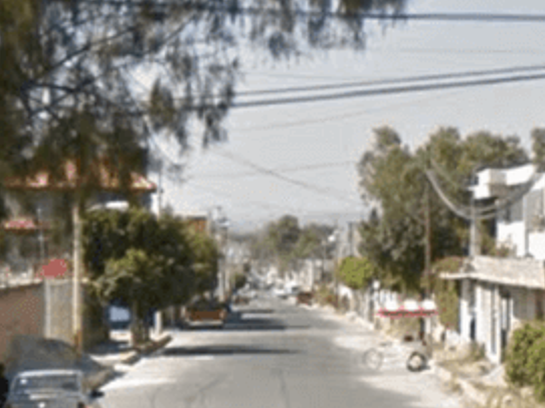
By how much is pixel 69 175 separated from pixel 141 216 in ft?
195

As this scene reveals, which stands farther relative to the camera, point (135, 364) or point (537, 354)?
point (135, 364)

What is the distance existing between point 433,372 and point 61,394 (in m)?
29.4

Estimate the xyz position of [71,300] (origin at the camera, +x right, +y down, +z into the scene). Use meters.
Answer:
(-7.62, 3.66, 74.51)

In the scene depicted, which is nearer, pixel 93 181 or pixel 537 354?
pixel 93 181

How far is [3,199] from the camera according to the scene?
51.1 ft

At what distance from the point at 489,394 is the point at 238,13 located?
29310mm

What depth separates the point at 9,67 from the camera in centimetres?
1452

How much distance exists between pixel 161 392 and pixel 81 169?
33.8m

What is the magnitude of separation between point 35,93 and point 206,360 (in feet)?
170

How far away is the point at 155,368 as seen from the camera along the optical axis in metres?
62.5

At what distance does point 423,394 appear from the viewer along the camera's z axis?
50.0m

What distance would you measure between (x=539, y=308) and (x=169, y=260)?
75.6 ft

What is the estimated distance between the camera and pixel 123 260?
241 ft

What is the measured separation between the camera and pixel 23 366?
52.0m

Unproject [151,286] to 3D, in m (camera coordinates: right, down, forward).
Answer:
(-4.56, 3.11, 74.30)

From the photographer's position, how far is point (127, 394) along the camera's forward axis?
49175 mm

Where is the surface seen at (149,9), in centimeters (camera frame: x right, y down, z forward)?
(-98, -156, 1576)

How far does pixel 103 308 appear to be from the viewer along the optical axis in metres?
79.4

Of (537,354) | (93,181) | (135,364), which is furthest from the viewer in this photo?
(135,364)

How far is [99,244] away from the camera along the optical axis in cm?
7506

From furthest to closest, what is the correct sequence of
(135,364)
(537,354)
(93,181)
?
(135,364), (537,354), (93,181)
